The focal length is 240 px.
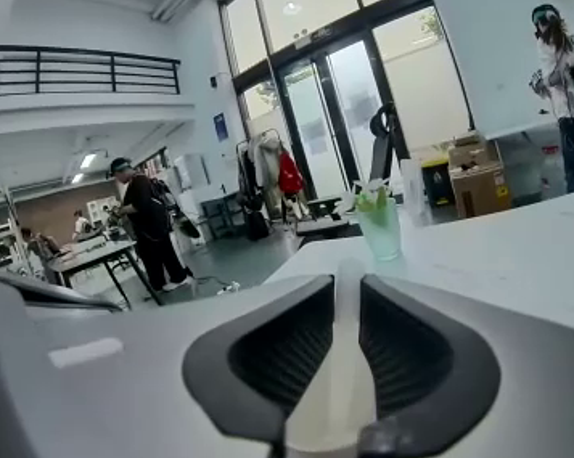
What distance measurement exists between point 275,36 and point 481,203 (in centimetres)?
382.3

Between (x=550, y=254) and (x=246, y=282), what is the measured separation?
8.190 ft

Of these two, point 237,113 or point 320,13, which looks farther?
point 237,113

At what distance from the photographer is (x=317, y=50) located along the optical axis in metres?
2.837

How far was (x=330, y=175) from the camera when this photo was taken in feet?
11.765

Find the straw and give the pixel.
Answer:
(323, 394)

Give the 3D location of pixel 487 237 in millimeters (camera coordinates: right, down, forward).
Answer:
(348, 36, 347)

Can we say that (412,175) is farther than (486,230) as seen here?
Yes

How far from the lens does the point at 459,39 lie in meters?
1.576

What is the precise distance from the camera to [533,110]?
4.705 ft

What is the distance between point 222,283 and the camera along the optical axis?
268.6cm

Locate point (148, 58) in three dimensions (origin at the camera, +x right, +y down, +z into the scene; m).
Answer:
(-2.856, -2.986, 3.790)

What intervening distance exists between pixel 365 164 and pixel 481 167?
1.665 m

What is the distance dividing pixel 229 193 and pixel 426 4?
4.231 metres

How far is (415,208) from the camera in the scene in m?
2.581

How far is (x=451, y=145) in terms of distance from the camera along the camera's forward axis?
205.2cm

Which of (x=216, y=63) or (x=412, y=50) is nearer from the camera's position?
(x=412, y=50)

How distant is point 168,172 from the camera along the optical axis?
15.994 ft
